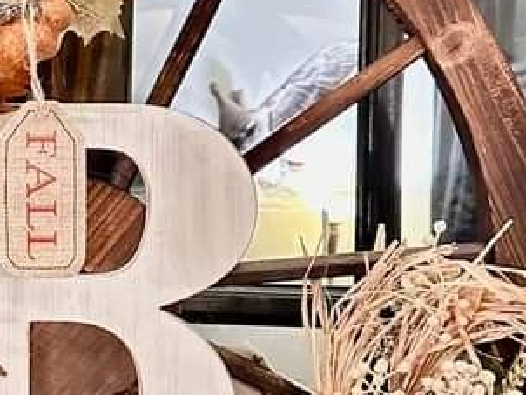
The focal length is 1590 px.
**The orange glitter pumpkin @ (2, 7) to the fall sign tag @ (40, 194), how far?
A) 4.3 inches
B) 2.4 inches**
A) 4.3 inches

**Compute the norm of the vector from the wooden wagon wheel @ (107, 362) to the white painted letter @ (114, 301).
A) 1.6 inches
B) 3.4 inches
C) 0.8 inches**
A) 1.6 inches

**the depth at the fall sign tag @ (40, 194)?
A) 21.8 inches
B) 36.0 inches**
B) 36.0 inches

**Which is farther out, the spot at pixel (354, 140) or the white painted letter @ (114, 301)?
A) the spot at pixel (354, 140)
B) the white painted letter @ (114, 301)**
A) the spot at pixel (354, 140)

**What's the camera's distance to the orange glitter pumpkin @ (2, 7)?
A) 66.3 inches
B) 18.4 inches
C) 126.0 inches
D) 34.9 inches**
D) 34.9 inches

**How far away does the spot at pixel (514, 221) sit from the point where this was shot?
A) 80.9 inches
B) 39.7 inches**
B) 39.7 inches

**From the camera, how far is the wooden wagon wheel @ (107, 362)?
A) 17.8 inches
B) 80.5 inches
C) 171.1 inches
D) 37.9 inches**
D) 37.9 inches

